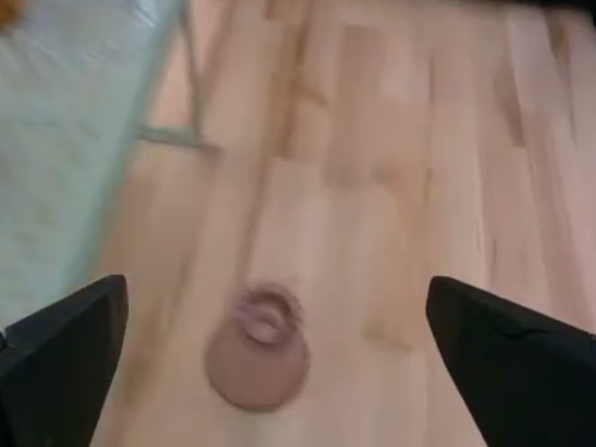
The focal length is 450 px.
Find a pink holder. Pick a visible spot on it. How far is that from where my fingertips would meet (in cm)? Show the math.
Where the fingertips would meet: pixel (280, 296), depth ≈ 11.0 cm
Pink holder: pixel (260, 348), depth ≈ 31.3 cm
Forward = object depth - fingertip depth = 31.3 - 11.0 = 20.3 cm
Right of the fingertips ≈ 0.5 cm
Down from the fingertips ≈ 7.1 cm
Distance = √(forward² + right² + down²) = √(20.3² + 0.5² + 7.1²) = 21.5 cm
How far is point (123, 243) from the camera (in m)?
0.35
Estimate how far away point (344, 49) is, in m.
0.48
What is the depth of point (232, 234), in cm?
35.8
